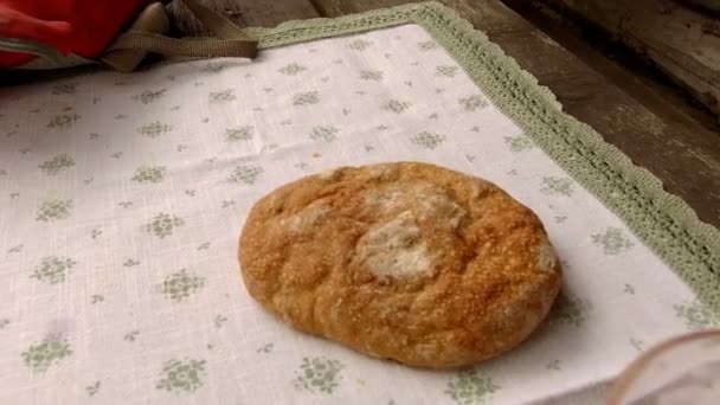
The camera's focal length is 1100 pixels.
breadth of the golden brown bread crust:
128 mm
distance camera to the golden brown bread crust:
713 mm
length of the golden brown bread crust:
209 mm
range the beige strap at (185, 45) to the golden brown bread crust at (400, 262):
415 mm
